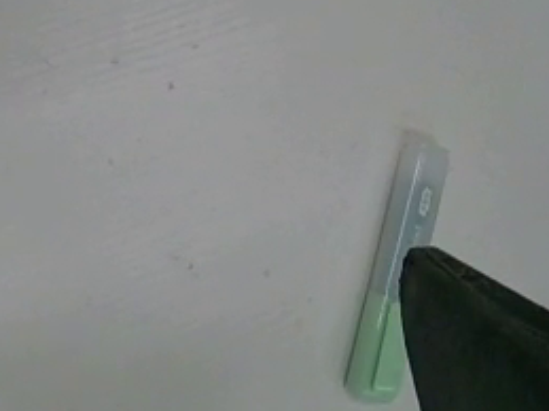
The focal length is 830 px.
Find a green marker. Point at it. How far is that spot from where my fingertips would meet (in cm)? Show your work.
Where the fingertips would meet: at (145, 259), depth ~ 14.9 cm
Green marker: at (376, 376), depth ~ 36.2 cm
Forward = object depth - fingertip depth = 36.2 - 14.9 = 21.3 cm
Right of the fingertips ~ 9.3 cm
Down from the fingertips ~ 7.5 cm
Distance = sqrt(forward**2 + right**2 + down**2) = sqrt(21.3**2 + 9.3**2 + 7.5**2) = 24.4 cm
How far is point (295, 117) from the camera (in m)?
0.36
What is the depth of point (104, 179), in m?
0.32
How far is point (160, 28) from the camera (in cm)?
33.1
